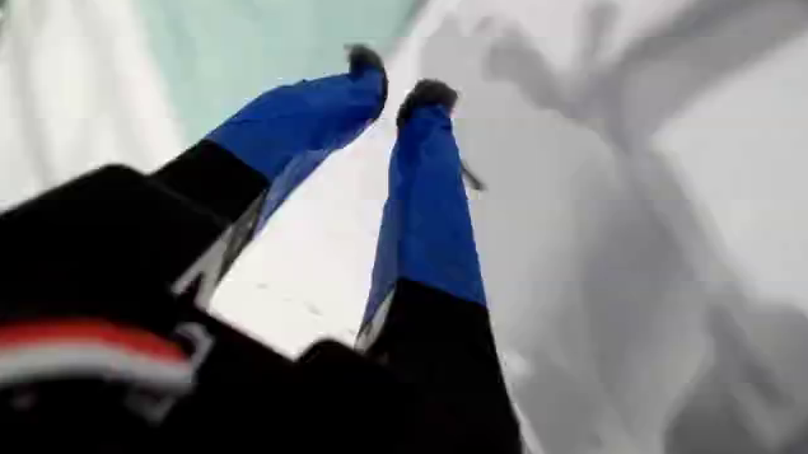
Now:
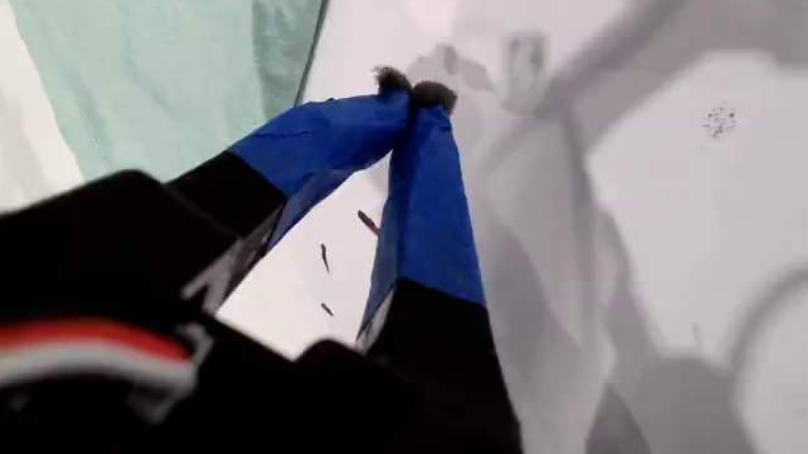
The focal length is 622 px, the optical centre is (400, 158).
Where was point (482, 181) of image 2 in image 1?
[534, 97]
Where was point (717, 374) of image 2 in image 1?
out of view
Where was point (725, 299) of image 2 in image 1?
out of view
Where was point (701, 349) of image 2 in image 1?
out of view
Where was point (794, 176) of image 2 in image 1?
out of view
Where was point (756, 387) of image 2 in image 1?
out of view
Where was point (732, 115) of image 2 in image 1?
out of view
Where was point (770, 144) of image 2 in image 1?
out of view
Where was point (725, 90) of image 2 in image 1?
out of view
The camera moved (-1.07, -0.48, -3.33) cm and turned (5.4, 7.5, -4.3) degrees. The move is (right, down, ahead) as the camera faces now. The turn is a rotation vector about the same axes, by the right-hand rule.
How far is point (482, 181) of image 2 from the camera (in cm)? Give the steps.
Match in image 1: (534, 97)
Lens distortion: small
Without the rotation = (534, 97) rotated by (-5.4, -7.5, 4.3) degrees = (452, 163)
Shift in x = 452 - 482 = -30 px
Pixels from centre = 452 - 400 = 52 px
Depth = (focal length * move right - pixels from centre * move ahead) / shift = (622 * (-1.07) - 52 * (-3.33)) / (-30) = (-665.54 - (-173.16)) / (-30) = -492.38 / (-30) = 16.4 cm
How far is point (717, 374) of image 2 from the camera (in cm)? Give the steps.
Match in image 1: out of view, so can't triangulate
Estimated depth: about 11.9 cm
